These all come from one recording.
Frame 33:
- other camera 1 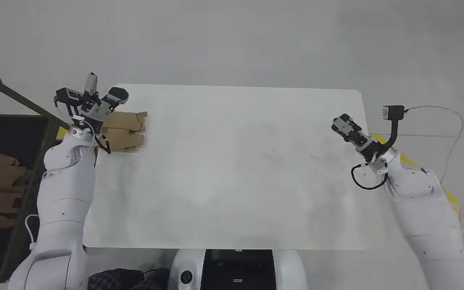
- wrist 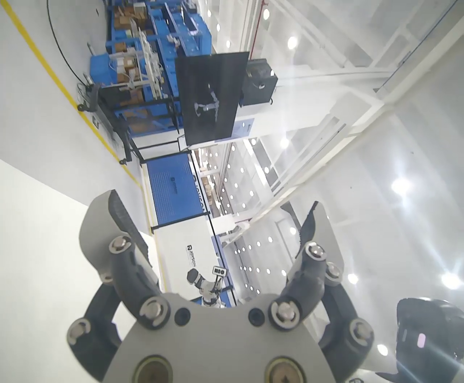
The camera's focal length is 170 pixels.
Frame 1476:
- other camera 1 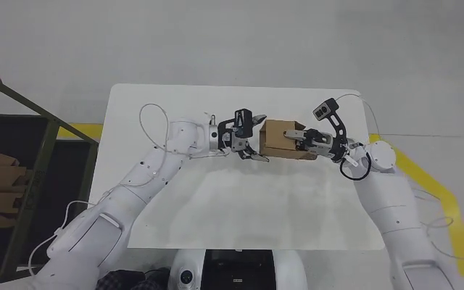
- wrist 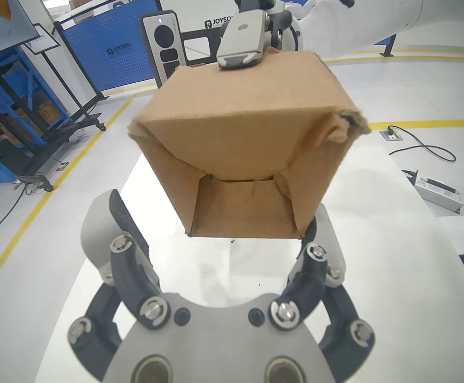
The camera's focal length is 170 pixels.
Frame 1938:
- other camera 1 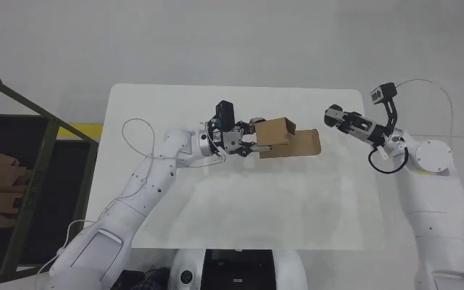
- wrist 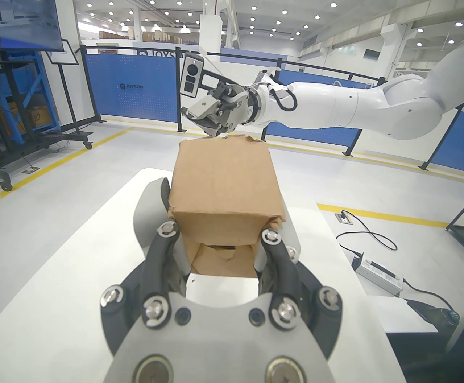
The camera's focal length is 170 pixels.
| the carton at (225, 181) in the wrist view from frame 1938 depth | 11cm |
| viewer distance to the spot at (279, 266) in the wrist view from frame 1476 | 24cm |
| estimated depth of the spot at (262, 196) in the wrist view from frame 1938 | 10cm |
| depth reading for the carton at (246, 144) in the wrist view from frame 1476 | 7cm |
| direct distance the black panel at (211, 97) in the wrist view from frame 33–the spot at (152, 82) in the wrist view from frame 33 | 77cm |
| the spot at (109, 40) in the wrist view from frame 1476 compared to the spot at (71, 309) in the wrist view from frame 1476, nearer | the spot at (71, 309) in the wrist view from frame 1476 |
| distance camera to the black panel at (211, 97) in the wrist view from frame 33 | 222cm |
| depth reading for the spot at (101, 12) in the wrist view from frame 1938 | 329cm |
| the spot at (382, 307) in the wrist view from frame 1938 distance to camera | 55cm |
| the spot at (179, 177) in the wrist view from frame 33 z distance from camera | 365cm |
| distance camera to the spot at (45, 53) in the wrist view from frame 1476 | 174cm |
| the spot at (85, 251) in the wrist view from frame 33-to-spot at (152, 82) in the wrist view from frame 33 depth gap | 207cm |
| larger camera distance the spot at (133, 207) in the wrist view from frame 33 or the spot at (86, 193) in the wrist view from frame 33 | the spot at (133, 207) in the wrist view from frame 33 |
